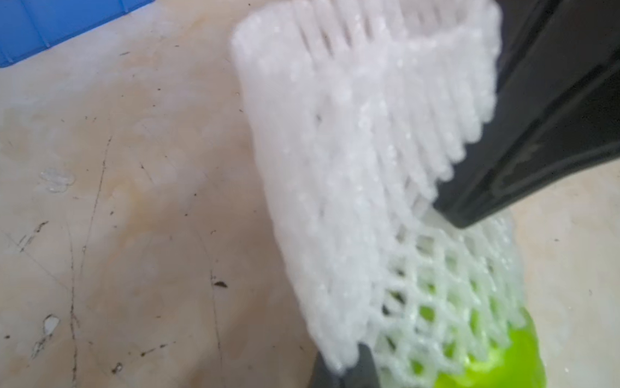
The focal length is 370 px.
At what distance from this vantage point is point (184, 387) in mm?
161

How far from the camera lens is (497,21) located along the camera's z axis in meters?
0.066

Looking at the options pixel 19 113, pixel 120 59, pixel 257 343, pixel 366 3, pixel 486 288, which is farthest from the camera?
pixel 120 59

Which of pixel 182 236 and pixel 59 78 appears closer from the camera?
pixel 182 236

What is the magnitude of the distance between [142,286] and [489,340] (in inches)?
5.92

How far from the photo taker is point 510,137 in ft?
0.249

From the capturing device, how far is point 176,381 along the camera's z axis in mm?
162

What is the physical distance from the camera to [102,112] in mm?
233

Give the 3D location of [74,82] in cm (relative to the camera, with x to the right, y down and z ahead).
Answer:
(-14.9, -6.8, 24.5)

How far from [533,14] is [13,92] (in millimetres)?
282

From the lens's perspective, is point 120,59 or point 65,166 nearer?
point 65,166

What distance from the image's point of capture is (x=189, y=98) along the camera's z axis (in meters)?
0.243

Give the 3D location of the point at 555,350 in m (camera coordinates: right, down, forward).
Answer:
(0.118, 0.070, 0.174)

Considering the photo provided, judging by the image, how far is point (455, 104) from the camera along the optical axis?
0.072m

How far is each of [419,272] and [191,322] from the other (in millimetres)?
121

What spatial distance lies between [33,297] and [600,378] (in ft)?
0.850

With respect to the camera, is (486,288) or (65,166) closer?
(486,288)

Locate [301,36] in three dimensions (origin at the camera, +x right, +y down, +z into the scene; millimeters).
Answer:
(-1, -27, 65)

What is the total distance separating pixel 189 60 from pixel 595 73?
249 millimetres

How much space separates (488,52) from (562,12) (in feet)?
0.062

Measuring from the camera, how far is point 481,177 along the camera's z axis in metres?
0.084

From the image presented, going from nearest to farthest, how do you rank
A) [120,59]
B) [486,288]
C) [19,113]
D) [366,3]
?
[366,3]
[486,288]
[19,113]
[120,59]

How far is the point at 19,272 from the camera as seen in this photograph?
0.182m
